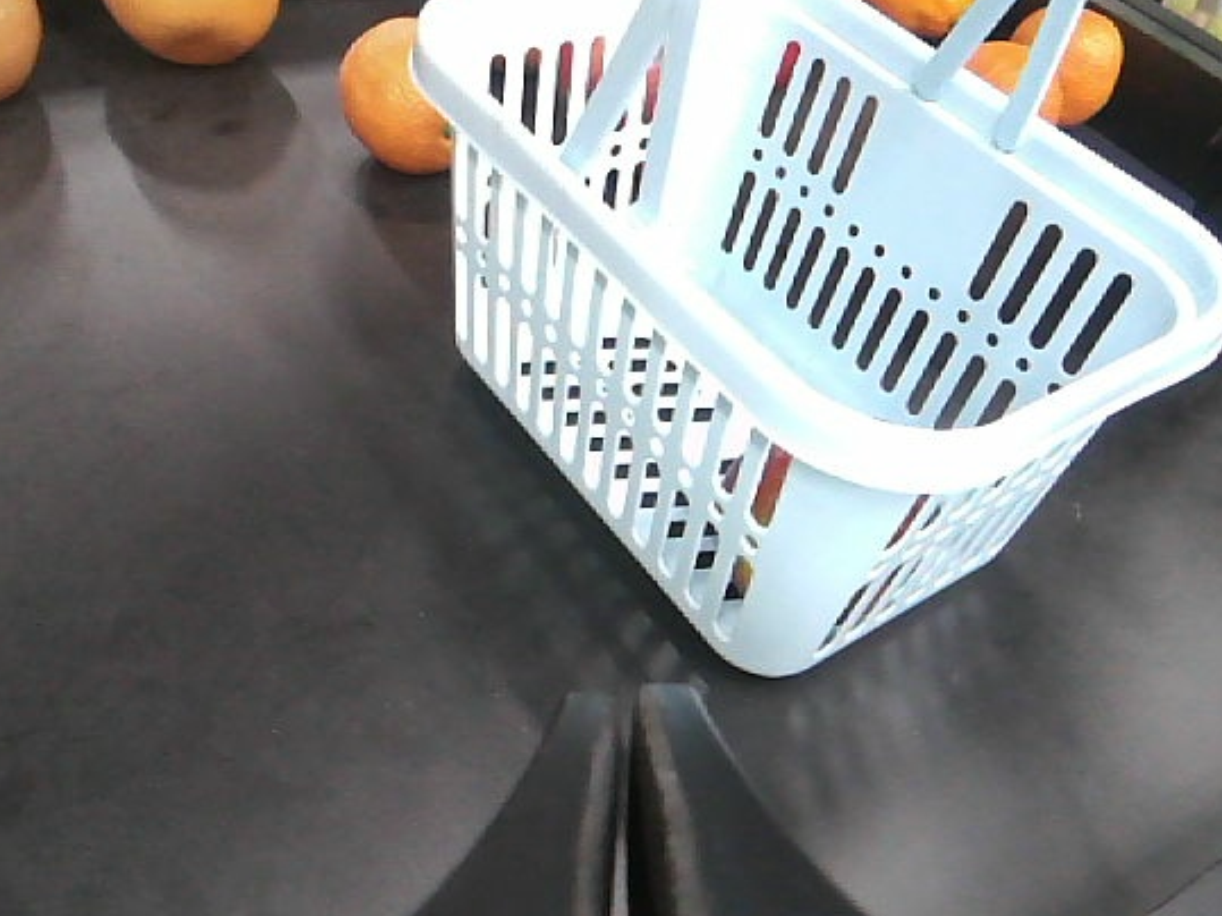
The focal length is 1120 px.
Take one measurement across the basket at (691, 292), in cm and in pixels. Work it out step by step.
True span ≈ 24.5 cm
Endpoints: (500, 398), (1040, 101)
Span in the image = √((1040 - 500)² + (398 - 101)²) = 616 px
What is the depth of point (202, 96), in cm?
65.6
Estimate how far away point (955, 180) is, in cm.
46.7
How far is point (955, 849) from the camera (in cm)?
40.4
